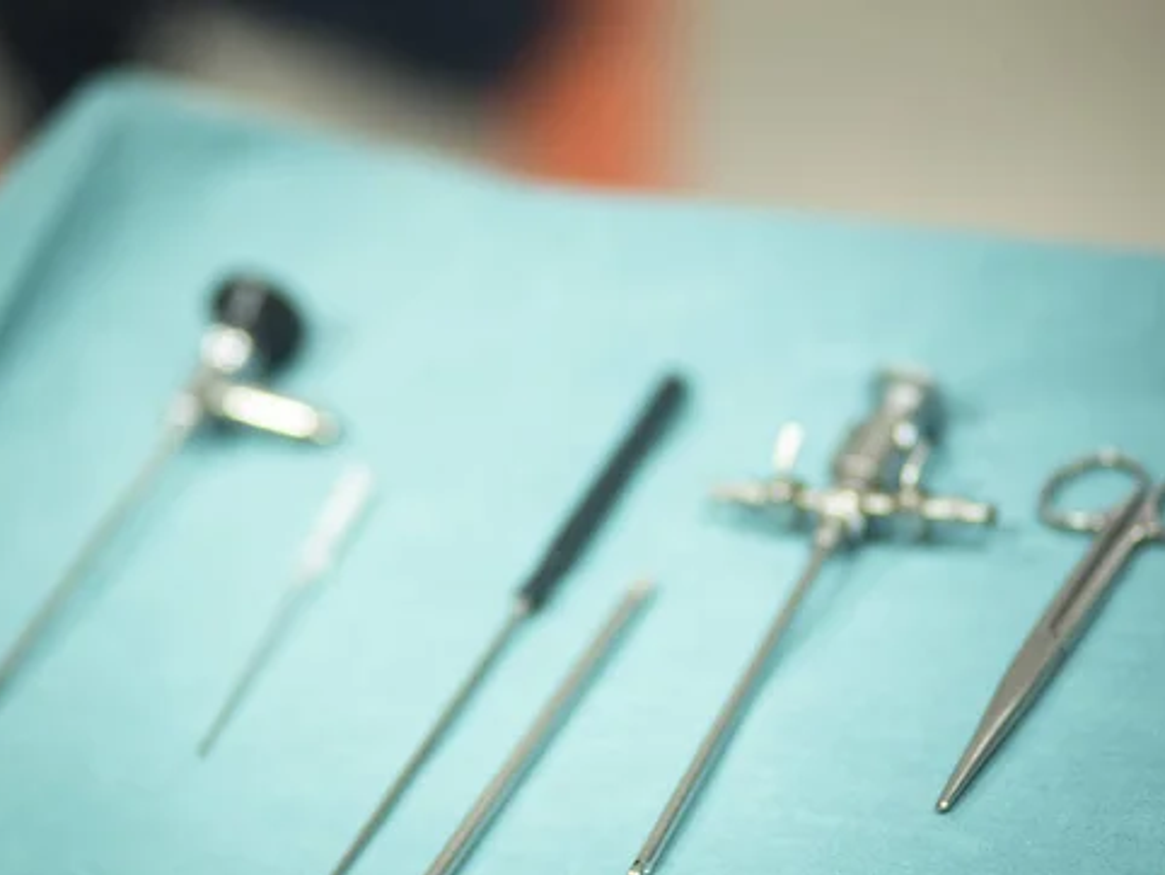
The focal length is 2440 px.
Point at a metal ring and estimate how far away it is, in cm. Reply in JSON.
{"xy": [1079, 470], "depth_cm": 60.2}
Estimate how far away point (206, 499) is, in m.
0.66
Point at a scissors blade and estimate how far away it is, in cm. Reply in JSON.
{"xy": [1047, 646], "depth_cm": 55.6}
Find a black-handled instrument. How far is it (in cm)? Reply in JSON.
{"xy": [518, 612], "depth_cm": 60.1}
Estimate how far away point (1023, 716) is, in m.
0.55
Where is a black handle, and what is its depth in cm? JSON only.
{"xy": [603, 494], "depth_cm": 62.1}
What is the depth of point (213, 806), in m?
0.57
